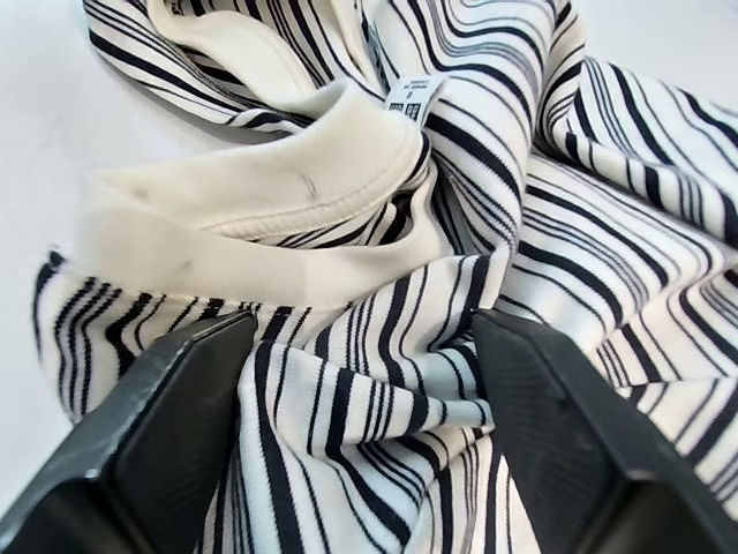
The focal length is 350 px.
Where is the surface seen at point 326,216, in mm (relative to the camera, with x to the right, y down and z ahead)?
(-12, -24, 103)

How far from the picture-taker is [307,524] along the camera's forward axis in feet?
0.23

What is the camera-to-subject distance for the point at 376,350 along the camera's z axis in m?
0.10

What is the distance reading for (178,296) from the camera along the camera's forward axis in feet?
0.28

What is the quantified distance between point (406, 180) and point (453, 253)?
0.03 m

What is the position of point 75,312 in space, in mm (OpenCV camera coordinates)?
(-64, 3, 77)

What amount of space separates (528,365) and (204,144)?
12.6 cm

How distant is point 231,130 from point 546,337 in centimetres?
12.7

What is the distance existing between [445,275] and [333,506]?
6.7cm

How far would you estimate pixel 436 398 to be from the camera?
0.299 ft

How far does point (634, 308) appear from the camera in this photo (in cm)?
10.2

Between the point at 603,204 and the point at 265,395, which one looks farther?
the point at 603,204

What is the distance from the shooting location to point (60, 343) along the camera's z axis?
0.08m

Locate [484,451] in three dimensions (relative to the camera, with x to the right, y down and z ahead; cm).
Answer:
(3.2, 4.2, 9.6)

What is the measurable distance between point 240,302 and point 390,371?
0.147ft

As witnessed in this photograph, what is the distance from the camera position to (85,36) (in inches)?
5.40

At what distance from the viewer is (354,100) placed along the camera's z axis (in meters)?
0.09

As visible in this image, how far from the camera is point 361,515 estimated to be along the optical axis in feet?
0.25

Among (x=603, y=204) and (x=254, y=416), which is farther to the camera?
(x=603, y=204)

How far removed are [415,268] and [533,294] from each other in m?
0.04

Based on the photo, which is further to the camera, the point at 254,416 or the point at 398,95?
the point at 398,95
